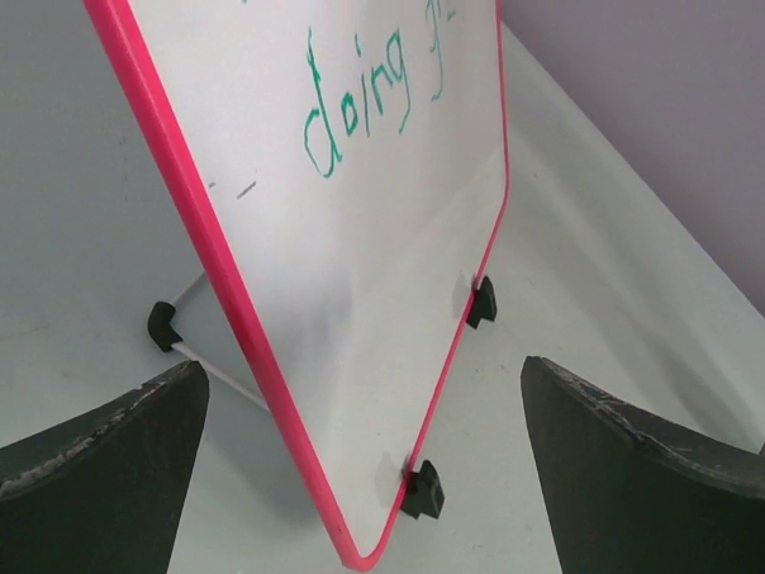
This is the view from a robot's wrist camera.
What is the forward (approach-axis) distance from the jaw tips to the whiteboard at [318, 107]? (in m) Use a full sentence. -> The whiteboard at [318, 107] lies ahead of the gripper tips, along the gripper axis, by 0.070 m.
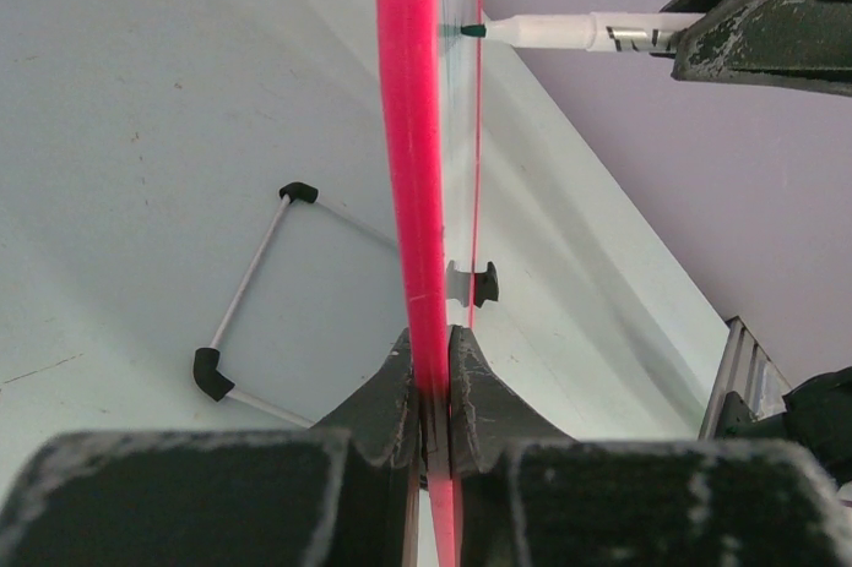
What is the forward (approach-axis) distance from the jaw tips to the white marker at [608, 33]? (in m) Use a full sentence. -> The white marker at [608, 33] lies ahead of the gripper tips, along the gripper axis, by 0.056 m.
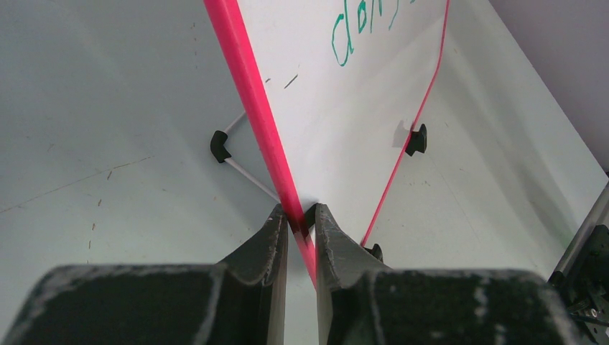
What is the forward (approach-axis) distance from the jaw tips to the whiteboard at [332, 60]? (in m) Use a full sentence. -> The whiteboard at [332, 60] lies ahead of the gripper tips, along the gripper axis, by 0.035 m.
